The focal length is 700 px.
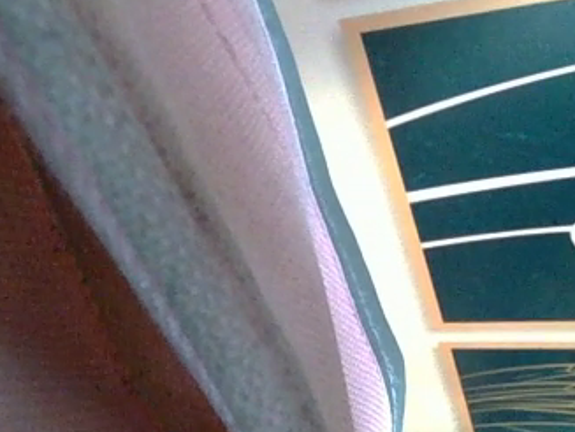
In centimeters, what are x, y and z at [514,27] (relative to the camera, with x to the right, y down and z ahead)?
(13.6, -11.2, 42.4)

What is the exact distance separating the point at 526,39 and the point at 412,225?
183 millimetres

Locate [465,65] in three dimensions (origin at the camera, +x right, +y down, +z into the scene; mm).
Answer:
(113, -95, 450)

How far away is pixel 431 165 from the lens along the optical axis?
51.5 cm

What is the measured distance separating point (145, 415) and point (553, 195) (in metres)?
0.474

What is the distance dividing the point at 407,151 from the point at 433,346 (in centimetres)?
24.8

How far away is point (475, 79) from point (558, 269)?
0.196 m

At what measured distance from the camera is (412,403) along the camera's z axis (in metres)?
0.767

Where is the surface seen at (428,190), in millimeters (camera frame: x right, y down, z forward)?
(108, -19, 533)

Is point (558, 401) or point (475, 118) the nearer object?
point (475, 118)

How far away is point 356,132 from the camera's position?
0.508 metres

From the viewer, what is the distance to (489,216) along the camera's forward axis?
0.537 m

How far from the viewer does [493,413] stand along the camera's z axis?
74.3cm

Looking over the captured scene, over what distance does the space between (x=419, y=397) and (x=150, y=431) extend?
2.332 ft

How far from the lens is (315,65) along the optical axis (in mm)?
476

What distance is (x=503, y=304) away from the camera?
1.994 feet

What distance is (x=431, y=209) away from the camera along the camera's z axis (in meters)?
0.545

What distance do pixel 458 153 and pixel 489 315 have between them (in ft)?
0.629

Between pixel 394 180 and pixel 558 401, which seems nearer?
pixel 394 180

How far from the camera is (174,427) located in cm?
8.4
